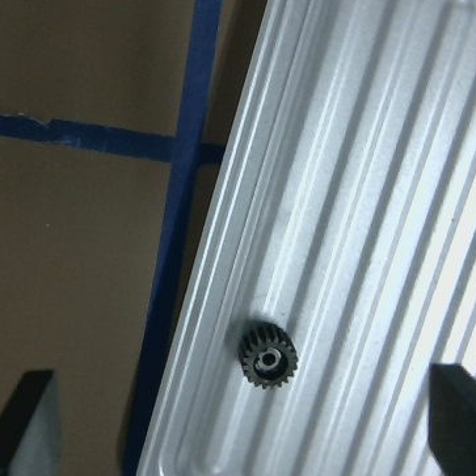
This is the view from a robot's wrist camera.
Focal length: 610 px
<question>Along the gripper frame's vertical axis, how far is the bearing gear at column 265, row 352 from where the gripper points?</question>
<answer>0.022 metres down</answer>
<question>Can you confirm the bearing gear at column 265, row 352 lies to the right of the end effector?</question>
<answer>yep</answer>
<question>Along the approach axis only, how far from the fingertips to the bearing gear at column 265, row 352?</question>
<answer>0.068 metres</answer>
